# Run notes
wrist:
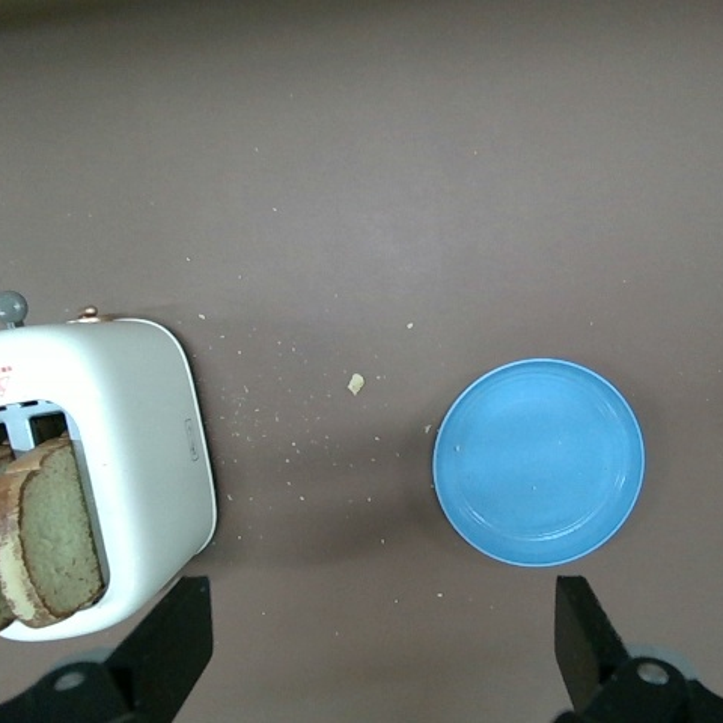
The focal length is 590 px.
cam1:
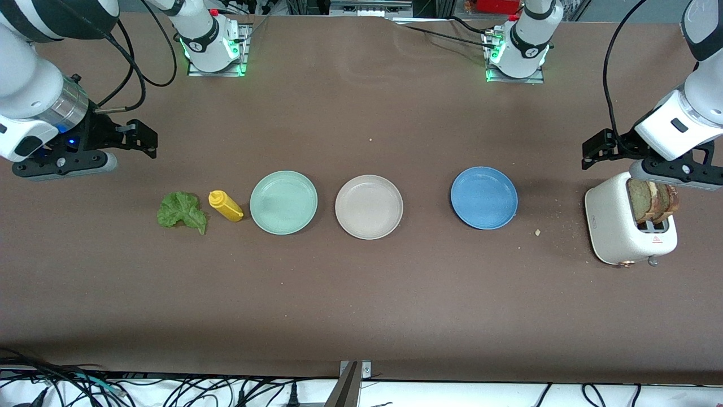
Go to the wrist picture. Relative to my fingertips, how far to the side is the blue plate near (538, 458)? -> Right: 12.2 centimetres
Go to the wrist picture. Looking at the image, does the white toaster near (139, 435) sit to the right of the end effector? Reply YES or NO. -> NO
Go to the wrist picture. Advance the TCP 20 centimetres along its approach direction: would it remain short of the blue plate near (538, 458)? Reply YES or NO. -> YES
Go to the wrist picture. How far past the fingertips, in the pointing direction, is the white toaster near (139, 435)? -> 26.2 centimetres
